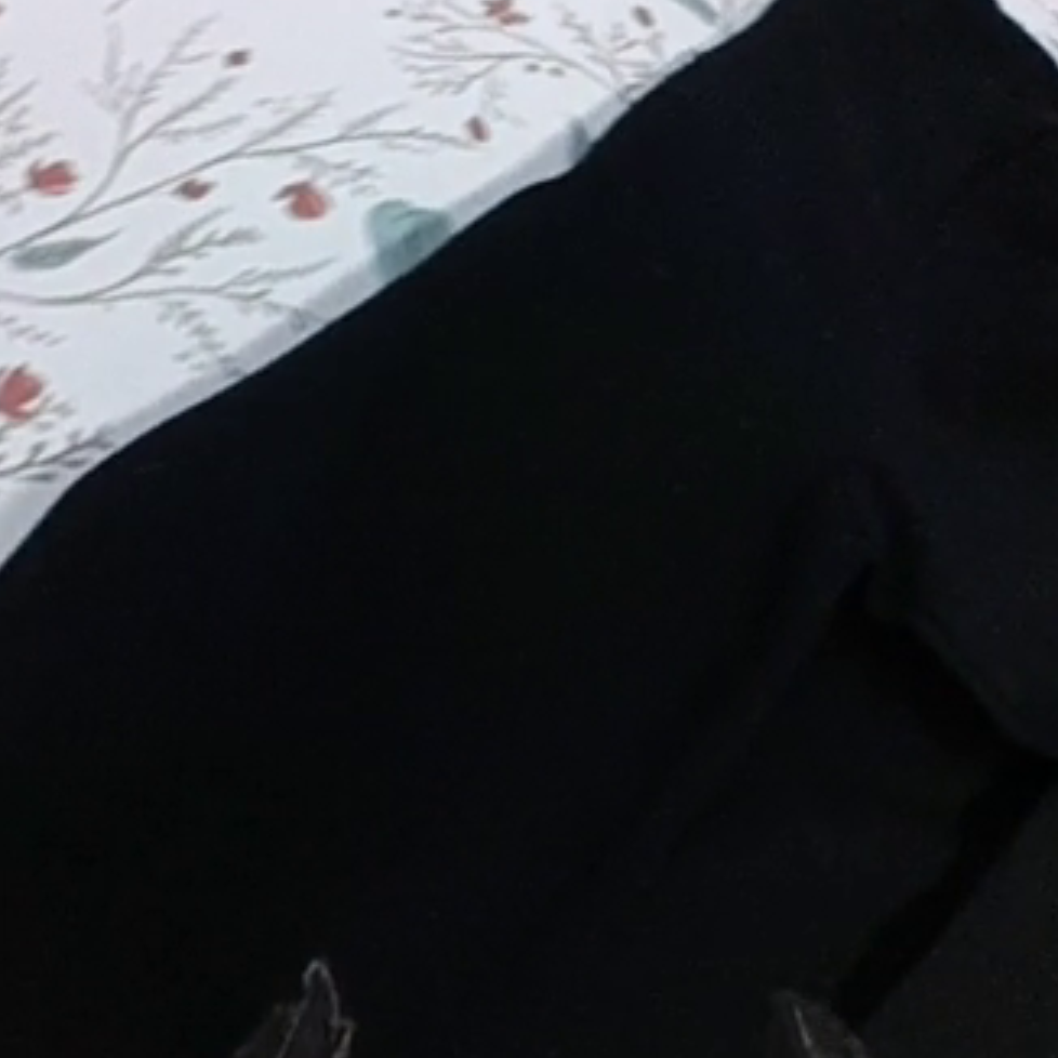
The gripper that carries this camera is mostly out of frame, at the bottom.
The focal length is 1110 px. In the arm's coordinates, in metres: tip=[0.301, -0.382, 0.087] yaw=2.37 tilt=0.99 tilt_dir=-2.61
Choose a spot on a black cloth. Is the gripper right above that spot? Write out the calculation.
Black cloth: pixel (722, 602)
Going straight down, the gripper lands at: (367, 1043)
Gap right in the picture: about 0.067 m
Gap up in the picture: about 0.086 m
Picture right, in the arm's axes = (cos(yaw), sin(yaw)) = (cos(2.37), sin(2.37)) = (-0.717, 0.697)
Picture up, in the arm's axes = (-sin(yaw), cos(yaw)) = (-0.697, -0.717)
Move = gap right * picture right + gap up * picture up = 0.067 * (-0.717, 0.697) + 0.086 * (-0.697, -0.717) = (-0.108, -0.015) m
Target = tip + move = (0.301, -0.382) + (-0.108, -0.015) = (0.193, -0.397) m
Distance to move = sqrt((-0.108)^2 + (-0.015)^2) = 0.109 m
Lined up (within 0.02 m)? 0.109 >= 0.02, so no
